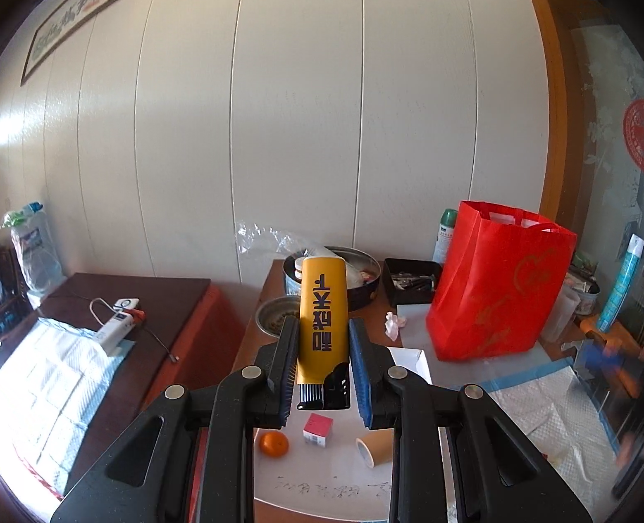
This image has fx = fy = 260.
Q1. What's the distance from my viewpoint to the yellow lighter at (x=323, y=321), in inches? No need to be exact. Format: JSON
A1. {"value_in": 4}

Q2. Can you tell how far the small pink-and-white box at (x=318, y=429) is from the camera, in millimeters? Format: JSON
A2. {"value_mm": 282}

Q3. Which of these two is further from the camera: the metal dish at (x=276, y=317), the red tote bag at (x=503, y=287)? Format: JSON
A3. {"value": "metal dish"}

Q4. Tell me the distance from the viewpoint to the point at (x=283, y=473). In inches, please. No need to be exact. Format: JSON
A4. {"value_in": 10}

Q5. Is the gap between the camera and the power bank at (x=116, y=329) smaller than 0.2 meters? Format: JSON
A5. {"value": false}

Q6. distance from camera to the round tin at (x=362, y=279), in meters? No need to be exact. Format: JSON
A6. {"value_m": 0.63}

